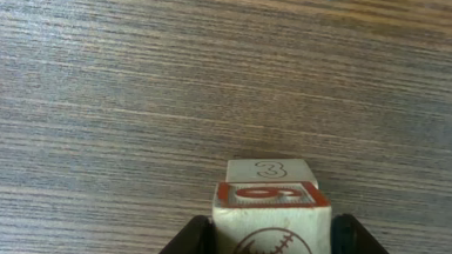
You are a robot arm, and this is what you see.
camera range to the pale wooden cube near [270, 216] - 9.2 centimetres
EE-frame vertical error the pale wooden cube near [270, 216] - 0.7 centimetres up
